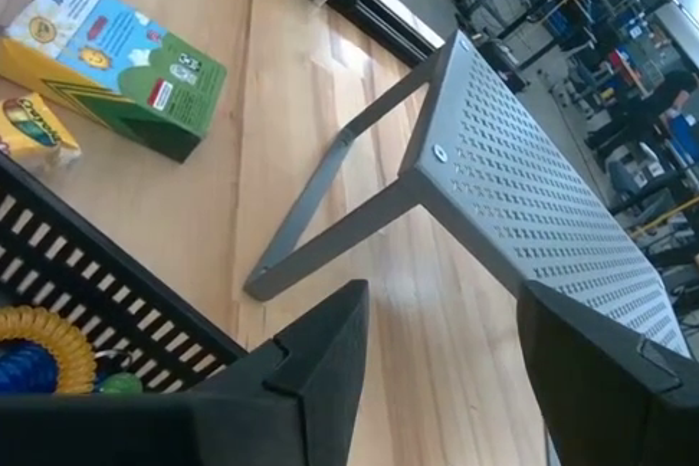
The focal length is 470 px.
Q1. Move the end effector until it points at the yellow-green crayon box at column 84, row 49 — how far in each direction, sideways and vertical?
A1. 18 centimetres left / 5 centimetres up

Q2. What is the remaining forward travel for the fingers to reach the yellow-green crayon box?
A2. 15 centimetres

